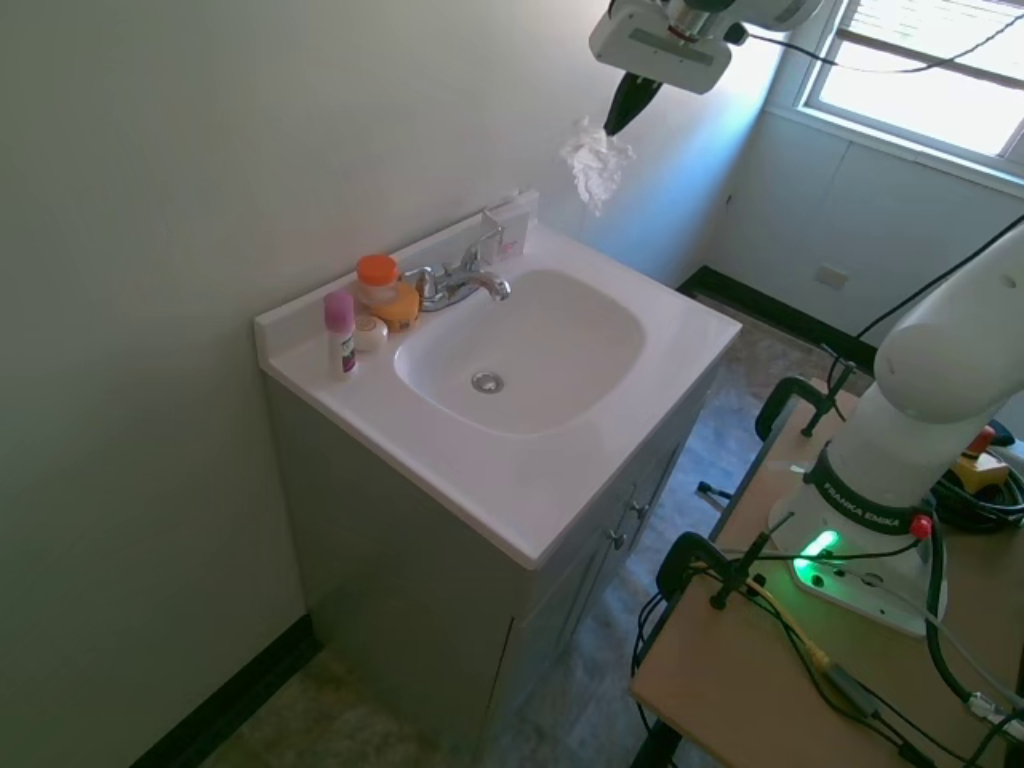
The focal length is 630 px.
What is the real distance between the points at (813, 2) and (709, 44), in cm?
15.0
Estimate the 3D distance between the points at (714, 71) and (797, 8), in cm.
18.6
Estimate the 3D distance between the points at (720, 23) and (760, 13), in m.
0.117
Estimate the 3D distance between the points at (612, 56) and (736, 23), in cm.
15.6
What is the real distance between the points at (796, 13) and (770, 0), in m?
0.051
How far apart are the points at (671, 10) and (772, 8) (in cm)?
13.6
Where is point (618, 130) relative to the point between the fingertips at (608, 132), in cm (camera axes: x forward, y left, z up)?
-1.2, -1.2, -0.3
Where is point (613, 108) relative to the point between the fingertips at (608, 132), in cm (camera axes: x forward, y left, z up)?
-3.0, -0.2, 2.1
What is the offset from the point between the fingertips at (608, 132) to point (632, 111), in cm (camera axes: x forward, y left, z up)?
-3.4, -2.8, 1.5
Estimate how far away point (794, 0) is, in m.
0.648
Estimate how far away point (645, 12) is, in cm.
74.3
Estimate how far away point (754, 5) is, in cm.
63.4
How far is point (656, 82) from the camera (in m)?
0.840
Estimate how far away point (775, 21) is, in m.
0.674
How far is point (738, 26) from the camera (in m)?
0.777
